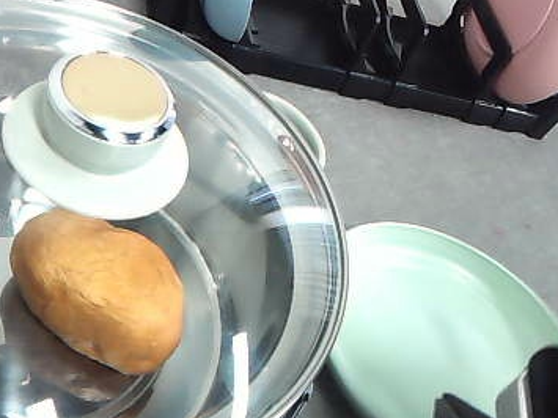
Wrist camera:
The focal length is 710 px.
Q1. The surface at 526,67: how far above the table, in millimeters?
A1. 77mm

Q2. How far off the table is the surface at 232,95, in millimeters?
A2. 140mm

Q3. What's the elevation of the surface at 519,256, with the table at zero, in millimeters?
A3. 0mm

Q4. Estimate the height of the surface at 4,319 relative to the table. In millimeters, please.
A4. 39mm

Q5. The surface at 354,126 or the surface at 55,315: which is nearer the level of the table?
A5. the surface at 354,126

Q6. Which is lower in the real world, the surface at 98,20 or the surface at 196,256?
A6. the surface at 196,256

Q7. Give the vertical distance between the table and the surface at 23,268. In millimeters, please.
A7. 85mm

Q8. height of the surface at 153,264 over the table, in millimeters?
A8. 104mm

